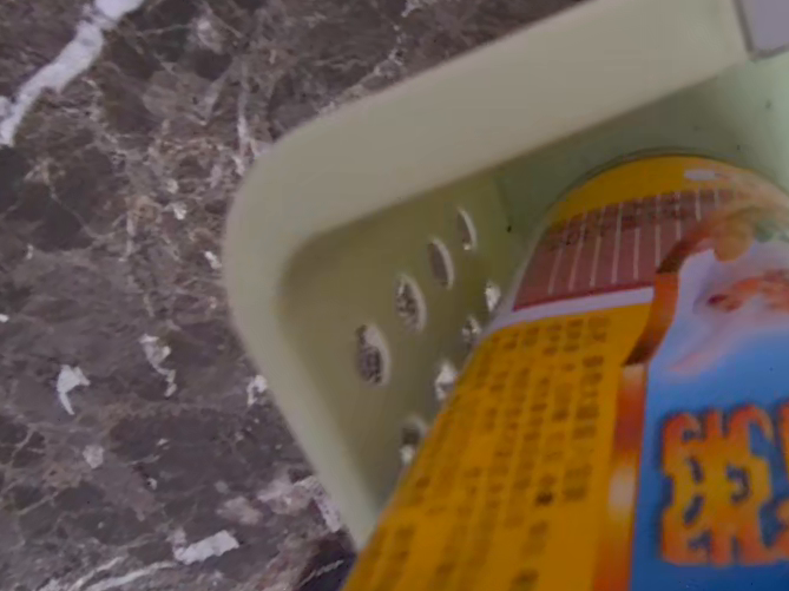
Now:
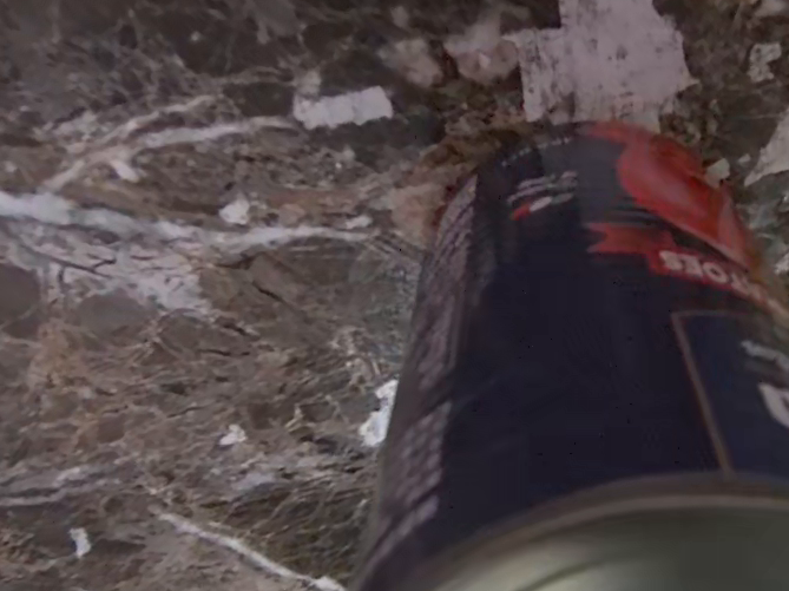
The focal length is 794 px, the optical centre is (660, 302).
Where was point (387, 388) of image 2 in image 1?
out of view
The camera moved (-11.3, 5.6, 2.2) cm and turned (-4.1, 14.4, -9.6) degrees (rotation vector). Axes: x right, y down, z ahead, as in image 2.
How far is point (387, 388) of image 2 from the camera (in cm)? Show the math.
Match in image 1: out of view, so can't triangulate
Depth by eye ≈ 18.0 cm
